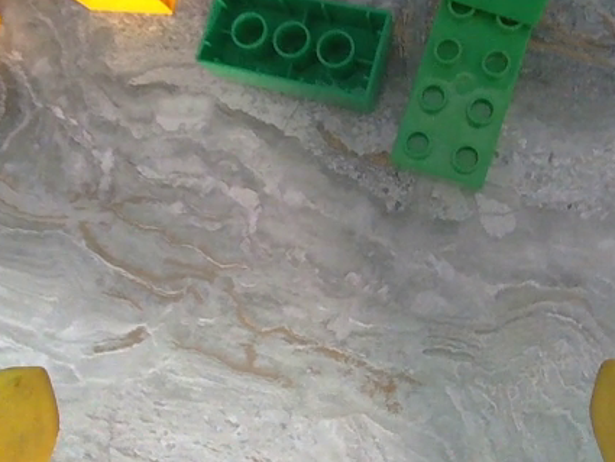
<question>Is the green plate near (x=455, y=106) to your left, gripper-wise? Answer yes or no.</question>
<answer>no</answer>
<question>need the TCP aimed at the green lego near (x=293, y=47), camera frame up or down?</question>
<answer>up</answer>
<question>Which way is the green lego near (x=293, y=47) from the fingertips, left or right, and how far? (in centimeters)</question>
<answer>1.0 centimetres to the left</answer>
